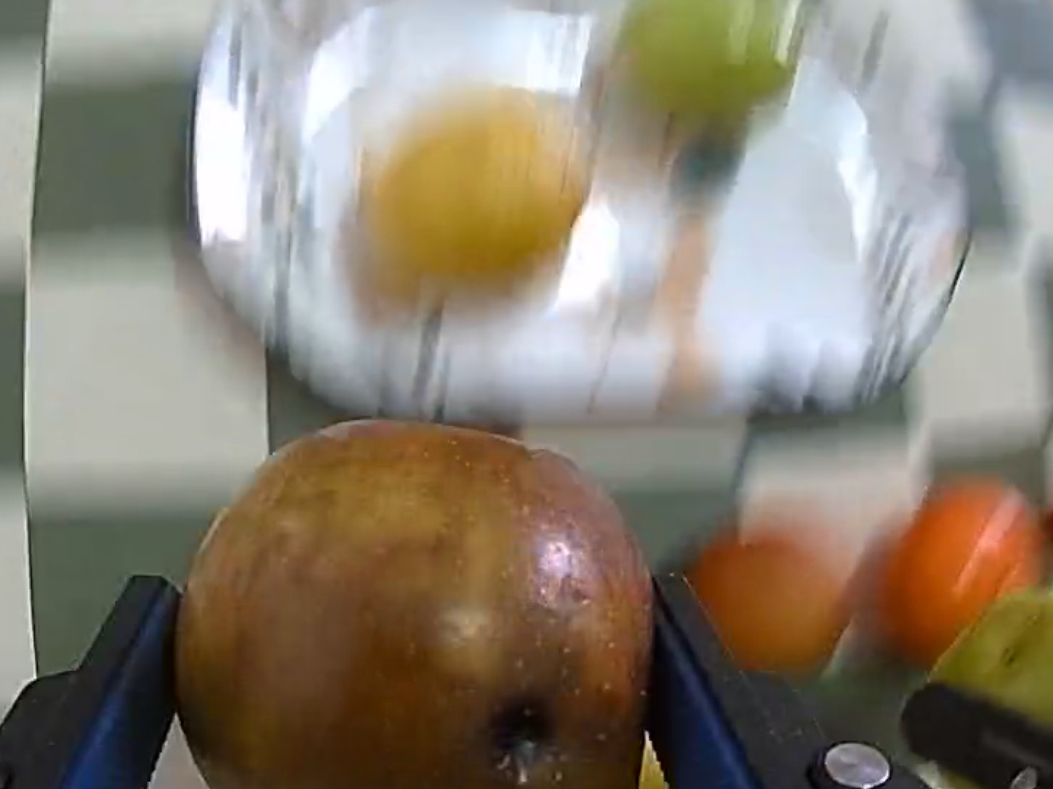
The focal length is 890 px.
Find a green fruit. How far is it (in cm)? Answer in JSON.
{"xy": [710, 37], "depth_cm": 27.1}
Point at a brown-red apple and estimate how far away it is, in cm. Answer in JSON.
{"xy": [414, 654], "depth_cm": 8.8}
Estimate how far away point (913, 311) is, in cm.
29.9
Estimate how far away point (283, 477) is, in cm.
10.9
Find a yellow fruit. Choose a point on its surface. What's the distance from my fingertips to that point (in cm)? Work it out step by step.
Where the fingertips would meet: pixel (399, 585), depth ≈ 13.1 cm
Yellow fruit: pixel (477, 203), depth ≈ 24.5 cm
Forward = object depth - fingertip depth = 24.5 - 13.1 = 11.4 cm
Right of the fingertips ≈ 2.2 cm
Down from the fingertips ≈ -7.6 cm
Straight-line distance = sqrt(forward^2 + right^2 + down^2) = sqrt(11.4^2 + 2.2^2 + (-7.6)^2) = 13.9 cm
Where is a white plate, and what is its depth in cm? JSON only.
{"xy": [817, 226], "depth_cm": 31.5}
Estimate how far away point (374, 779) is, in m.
0.088
